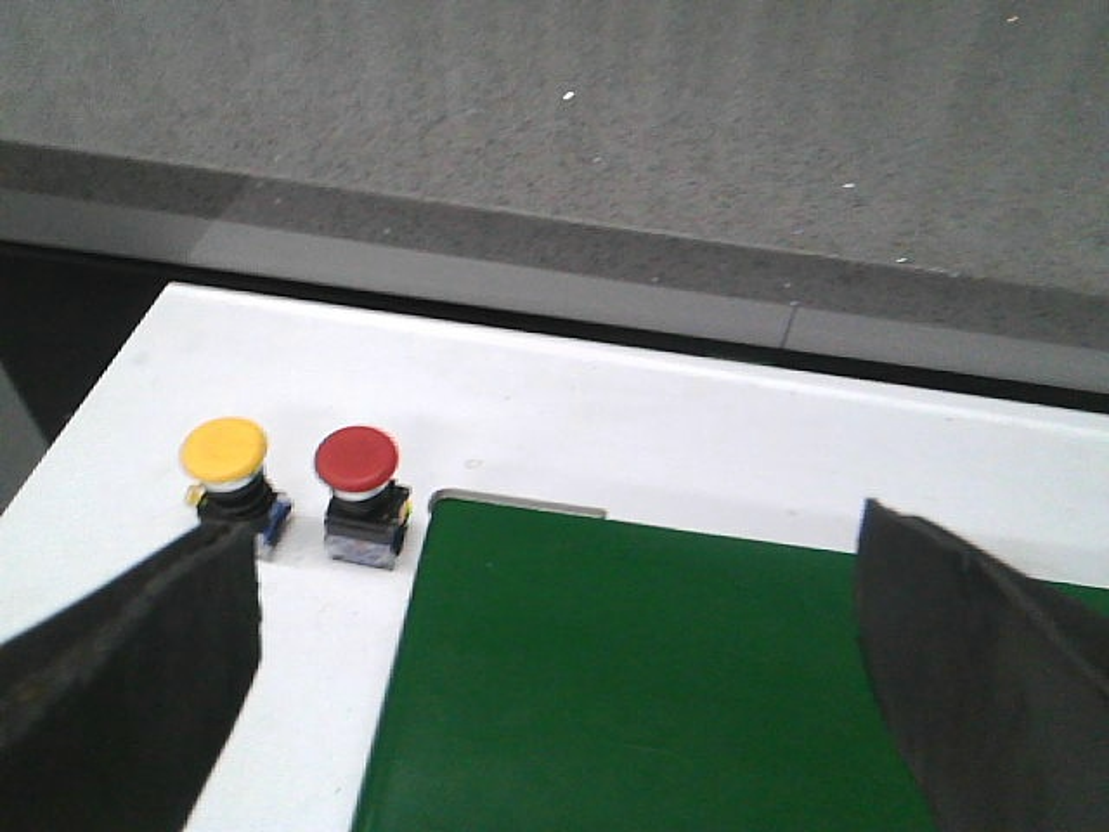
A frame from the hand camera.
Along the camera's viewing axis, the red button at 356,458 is 393 mm out.
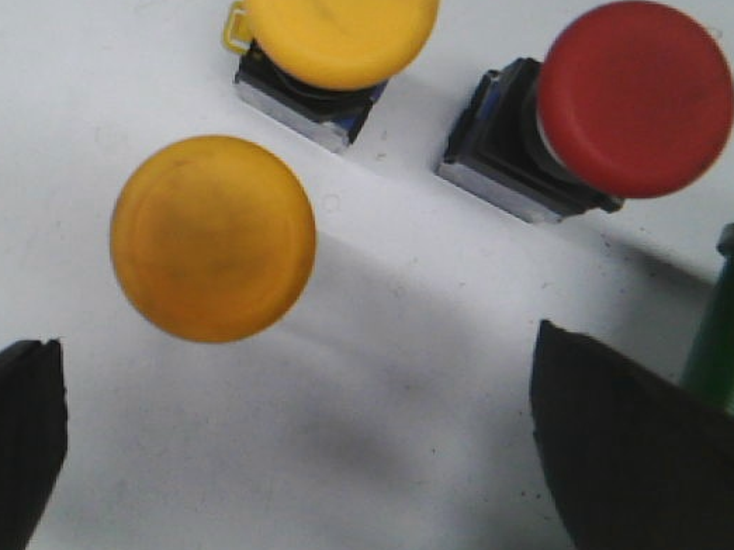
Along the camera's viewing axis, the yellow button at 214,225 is 128 mm out.
